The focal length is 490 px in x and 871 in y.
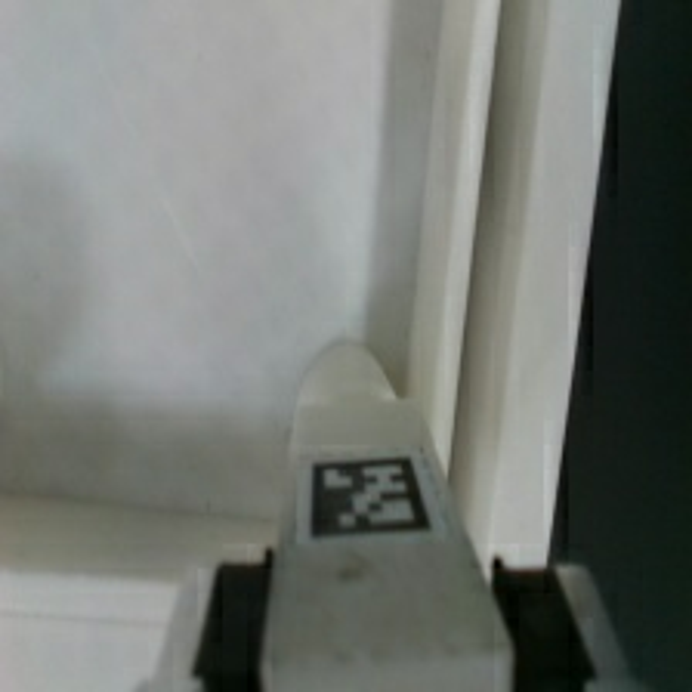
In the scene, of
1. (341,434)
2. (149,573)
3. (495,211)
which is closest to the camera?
(341,434)

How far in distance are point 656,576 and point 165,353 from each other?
185 millimetres

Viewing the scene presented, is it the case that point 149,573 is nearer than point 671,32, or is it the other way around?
point 149,573

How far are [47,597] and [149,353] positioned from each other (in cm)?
4.3

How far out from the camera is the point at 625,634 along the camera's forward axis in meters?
0.190

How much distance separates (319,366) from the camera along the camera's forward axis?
0.487 feet

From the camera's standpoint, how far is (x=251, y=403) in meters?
0.149

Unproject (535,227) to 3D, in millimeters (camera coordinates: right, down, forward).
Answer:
(50, -17, 132)

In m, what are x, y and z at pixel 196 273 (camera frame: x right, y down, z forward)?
(-0.045, -0.011, 0.142)

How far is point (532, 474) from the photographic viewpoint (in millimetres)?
142

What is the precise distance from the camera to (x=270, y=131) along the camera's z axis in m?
0.141

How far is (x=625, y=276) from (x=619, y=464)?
3.9 cm

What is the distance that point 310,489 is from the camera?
3.13 inches

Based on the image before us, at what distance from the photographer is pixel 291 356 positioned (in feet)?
0.492

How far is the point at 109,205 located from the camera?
13.5 centimetres

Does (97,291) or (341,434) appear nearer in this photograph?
(341,434)

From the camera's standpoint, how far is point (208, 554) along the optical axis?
0.446 ft

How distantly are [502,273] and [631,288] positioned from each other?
0.206 ft

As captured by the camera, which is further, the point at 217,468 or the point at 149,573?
the point at 217,468

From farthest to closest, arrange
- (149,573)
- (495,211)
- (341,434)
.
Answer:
(495,211), (149,573), (341,434)

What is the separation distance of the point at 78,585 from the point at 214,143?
0.073m

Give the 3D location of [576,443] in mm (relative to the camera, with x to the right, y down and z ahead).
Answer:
(81, 21, 175)

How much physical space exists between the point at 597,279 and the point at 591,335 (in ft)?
0.036
